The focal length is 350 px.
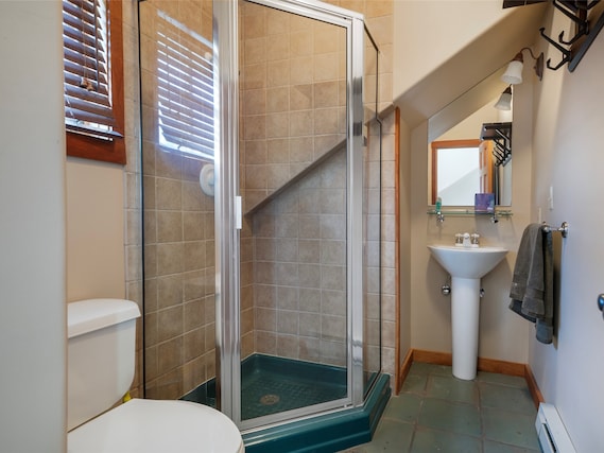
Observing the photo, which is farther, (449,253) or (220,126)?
(449,253)

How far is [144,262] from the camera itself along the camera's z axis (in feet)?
5.22

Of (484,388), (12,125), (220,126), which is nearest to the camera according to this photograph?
(12,125)

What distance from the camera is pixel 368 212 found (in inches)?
78.2

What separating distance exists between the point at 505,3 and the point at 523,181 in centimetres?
110

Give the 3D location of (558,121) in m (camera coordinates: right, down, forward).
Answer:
(1.18, -0.48, 1.57)

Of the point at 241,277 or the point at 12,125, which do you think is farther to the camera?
the point at 241,277

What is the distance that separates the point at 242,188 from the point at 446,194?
62.9 inches

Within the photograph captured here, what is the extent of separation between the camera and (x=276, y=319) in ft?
7.17

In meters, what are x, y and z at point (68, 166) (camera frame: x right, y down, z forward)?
(-0.82, -0.21, 1.28)

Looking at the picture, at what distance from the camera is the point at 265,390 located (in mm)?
1802

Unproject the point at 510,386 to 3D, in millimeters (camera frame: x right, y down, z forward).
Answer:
(1337, 1030, 2210)

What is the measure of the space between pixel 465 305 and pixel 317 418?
1234 mm

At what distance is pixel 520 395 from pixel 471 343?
0.38 metres

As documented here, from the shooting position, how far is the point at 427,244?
2552 millimetres

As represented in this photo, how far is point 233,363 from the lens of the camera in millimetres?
1518

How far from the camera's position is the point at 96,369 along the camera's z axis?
1.17 meters

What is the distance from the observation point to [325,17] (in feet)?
5.71

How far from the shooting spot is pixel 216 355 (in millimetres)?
1485

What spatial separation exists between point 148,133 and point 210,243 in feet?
1.91

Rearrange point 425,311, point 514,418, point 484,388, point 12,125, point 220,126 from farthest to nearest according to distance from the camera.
point 425,311, point 484,388, point 514,418, point 220,126, point 12,125

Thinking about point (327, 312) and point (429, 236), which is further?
point (429, 236)

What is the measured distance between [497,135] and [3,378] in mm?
2731
